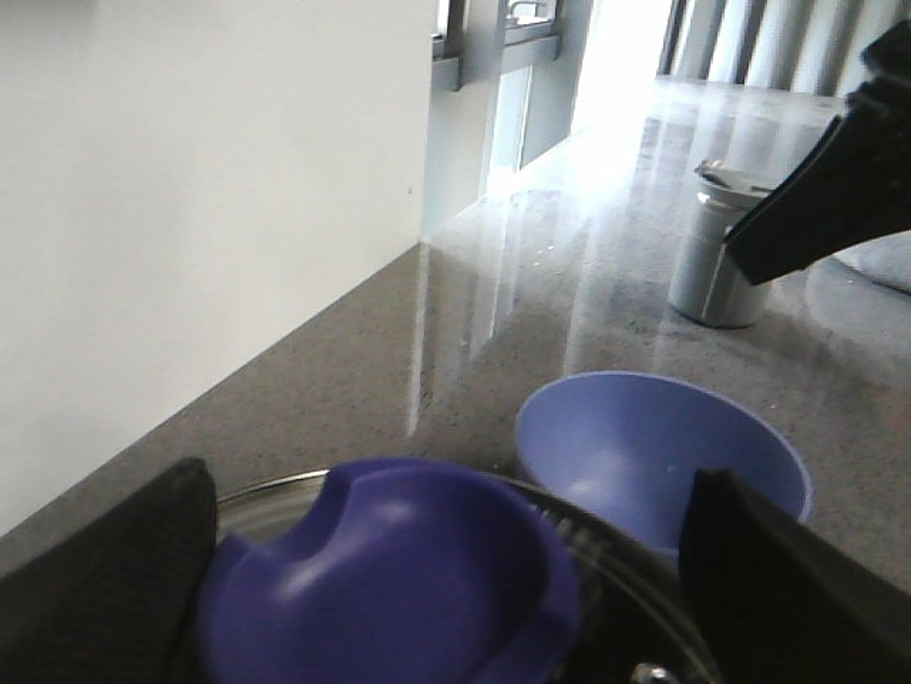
Is the bowl @ [618, 442] left or right of the robot hand? Return JSON.
=> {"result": "right"}
how far to strafe and how far to raise or lower to aim at the smooth purple-blue dished knob @ [419, 573]
Use millimeters. Return JSON. Positive means right and down.
=> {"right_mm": -6, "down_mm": 15}
How far forward is the bowl @ [618, 442], measured from the fingertips along where the gripper points, in millimeters? Return JSON.
=> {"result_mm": 275}
